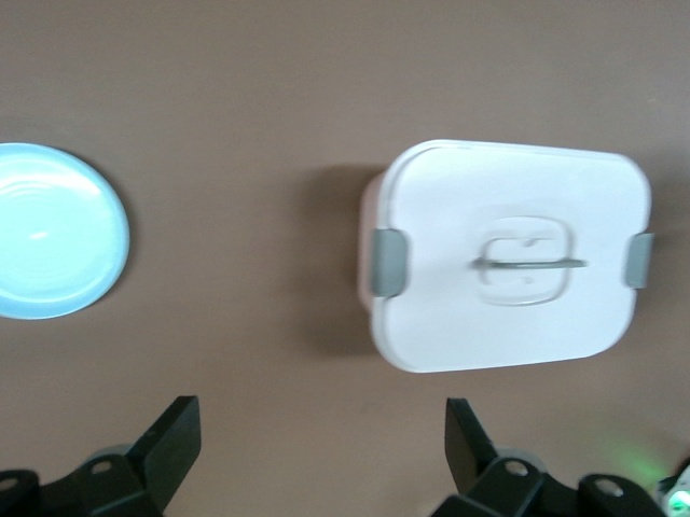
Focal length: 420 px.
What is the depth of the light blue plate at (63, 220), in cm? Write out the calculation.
Actual size ≈ 17.4 cm
Edge pixels: (64, 153), (64, 313)
Apparent size = 313 − 153 = 160 px
Depth = focal length × actual size ÷ apparent size = 420 × 17.4 ÷ 160 = 45.7 cm
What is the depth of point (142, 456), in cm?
11.4
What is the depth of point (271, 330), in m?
0.540
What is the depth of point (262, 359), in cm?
54.4
